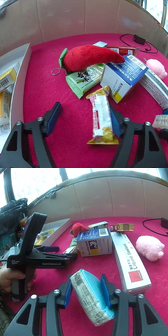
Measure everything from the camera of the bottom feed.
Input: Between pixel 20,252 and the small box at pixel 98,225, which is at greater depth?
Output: The small box at pixel 98,225.
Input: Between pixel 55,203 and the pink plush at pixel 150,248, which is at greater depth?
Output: Pixel 55,203.
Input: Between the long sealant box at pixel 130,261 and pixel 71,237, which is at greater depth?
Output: Pixel 71,237.
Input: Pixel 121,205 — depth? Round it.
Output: 36 cm.
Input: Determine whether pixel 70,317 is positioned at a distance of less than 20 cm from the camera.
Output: Yes.
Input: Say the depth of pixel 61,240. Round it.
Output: 32 cm.
